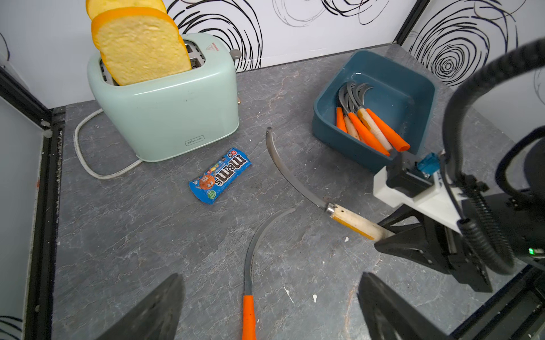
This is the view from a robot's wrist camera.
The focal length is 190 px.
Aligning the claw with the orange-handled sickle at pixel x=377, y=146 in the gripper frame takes 0.239 metres to the right and 0.058 metres down.
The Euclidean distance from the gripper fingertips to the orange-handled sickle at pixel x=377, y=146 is 0.420 metres.
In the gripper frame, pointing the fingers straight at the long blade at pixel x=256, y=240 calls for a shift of 0.026 metres to the left and 0.175 metres down.
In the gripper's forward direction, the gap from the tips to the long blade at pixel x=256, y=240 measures 0.196 metres.
